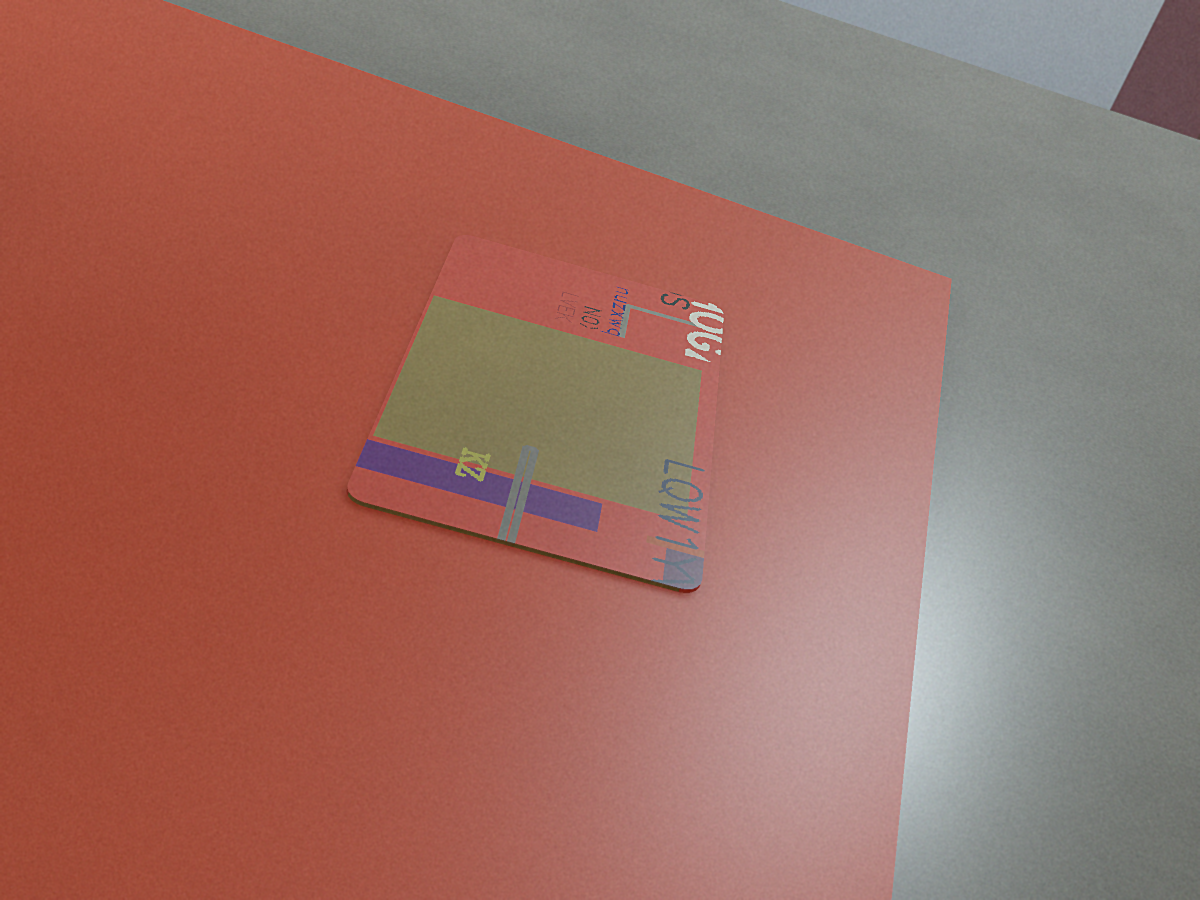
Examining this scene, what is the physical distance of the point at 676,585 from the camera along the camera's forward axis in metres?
0.205

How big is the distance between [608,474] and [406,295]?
0.056m

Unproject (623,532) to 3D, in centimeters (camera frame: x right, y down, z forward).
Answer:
(0.4, 1.2, 21.1)

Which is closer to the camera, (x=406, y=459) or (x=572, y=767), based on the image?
(x=572, y=767)

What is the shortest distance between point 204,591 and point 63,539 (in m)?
0.020

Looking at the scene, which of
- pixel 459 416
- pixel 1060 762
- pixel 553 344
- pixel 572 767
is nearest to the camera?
pixel 572 767

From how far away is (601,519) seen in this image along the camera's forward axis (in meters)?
0.212

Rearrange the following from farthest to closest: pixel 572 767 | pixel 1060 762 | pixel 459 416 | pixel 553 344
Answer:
1. pixel 553 344
2. pixel 459 416
3. pixel 1060 762
4. pixel 572 767

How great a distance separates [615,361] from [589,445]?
27 mm

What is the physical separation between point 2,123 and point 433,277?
8.7 centimetres

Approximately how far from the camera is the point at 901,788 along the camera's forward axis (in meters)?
0.185

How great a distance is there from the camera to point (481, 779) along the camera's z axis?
16.9 cm

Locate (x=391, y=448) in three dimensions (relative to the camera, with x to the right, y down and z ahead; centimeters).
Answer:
(-3.2, 0.0, 21.3)

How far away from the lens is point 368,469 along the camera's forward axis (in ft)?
0.682

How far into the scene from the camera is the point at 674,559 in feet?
0.687

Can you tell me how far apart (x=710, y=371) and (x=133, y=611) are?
116 millimetres

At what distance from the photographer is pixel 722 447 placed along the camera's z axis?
237mm

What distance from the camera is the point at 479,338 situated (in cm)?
24.4

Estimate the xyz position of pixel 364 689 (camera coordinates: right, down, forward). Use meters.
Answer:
(-0.029, 0.030, 0.175)

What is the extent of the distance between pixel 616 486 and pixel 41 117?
138 mm

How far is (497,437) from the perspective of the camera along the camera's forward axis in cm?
22.2

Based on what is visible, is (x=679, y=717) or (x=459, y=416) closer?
(x=679, y=717)

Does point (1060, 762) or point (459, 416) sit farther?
point (459, 416)
